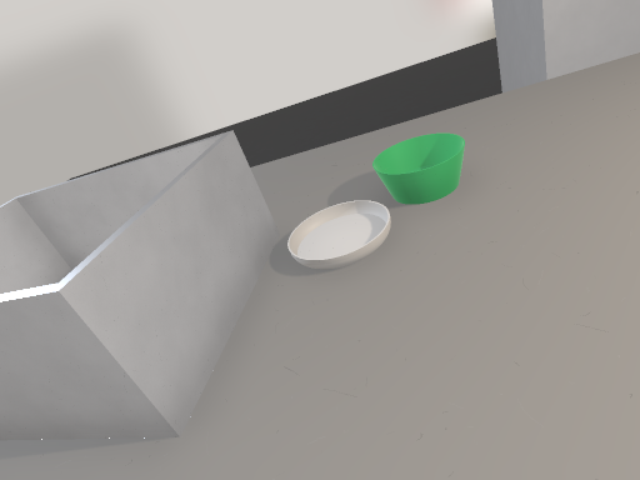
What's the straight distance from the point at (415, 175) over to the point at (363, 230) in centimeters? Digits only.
7.1
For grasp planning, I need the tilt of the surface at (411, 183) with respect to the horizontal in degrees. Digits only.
74
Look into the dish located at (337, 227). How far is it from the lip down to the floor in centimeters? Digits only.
1.3
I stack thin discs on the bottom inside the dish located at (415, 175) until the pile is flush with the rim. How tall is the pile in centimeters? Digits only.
3.2
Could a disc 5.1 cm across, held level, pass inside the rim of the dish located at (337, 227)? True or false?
True
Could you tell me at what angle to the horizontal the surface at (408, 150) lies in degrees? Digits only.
75
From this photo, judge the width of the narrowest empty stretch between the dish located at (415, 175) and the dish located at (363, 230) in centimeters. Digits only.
2.1
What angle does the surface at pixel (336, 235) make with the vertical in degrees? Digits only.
90
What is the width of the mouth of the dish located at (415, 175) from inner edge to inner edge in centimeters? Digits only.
9.1
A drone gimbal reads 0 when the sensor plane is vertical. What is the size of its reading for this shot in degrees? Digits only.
29
